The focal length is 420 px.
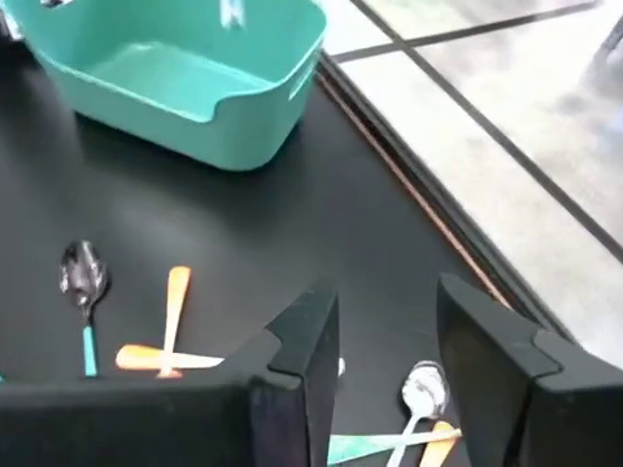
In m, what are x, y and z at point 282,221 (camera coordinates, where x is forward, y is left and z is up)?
(0.428, 0.028, 0.012)

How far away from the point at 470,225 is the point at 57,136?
0.445m

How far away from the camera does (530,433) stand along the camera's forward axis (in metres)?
0.060

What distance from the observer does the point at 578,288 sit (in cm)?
142.1

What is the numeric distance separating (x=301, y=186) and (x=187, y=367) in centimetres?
21.7

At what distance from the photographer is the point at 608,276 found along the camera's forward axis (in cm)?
146.6

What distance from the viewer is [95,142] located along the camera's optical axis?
464 millimetres

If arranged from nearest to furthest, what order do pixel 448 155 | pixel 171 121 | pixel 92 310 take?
pixel 92 310 → pixel 171 121 → pixel 448 155

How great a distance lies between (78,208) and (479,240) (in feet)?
1.297

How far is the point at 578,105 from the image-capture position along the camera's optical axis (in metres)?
2.094

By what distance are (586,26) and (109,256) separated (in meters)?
3.340

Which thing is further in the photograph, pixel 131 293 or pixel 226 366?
pixel 131 293

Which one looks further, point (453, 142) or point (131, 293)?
point (453, 142)

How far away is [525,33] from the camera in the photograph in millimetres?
2500

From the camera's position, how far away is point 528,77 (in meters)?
2.207

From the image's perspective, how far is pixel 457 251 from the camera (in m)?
0.430

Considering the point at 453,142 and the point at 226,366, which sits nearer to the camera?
the point at 226,366

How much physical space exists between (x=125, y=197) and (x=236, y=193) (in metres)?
0.107

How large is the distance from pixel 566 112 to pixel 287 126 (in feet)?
7.031

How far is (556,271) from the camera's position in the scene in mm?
1452

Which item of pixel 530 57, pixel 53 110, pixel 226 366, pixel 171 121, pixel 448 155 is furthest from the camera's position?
pixel 530 57

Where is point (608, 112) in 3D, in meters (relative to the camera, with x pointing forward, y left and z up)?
(2.091, -1.566, 0.642)

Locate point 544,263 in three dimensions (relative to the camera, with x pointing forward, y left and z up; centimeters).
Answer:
(147.0, -85.1, -11.1)
